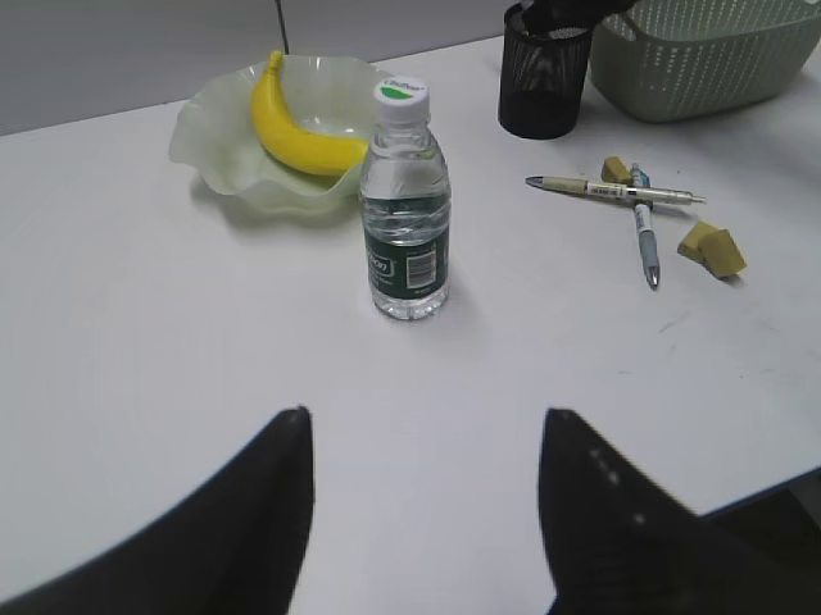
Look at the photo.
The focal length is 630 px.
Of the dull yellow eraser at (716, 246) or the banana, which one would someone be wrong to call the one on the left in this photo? the dull yellow eraser
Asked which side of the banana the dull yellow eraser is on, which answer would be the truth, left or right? right
